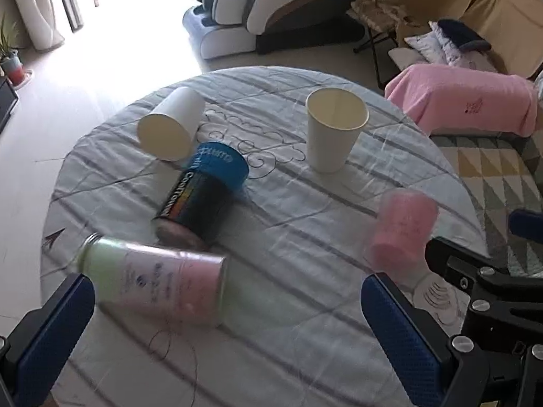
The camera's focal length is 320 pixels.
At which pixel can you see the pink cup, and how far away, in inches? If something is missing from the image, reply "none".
[403, 228], 10.9 inches
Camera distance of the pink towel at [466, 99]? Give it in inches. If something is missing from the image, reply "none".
29.6
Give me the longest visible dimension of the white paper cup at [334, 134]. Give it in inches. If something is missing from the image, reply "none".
4.0
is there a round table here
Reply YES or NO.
YES
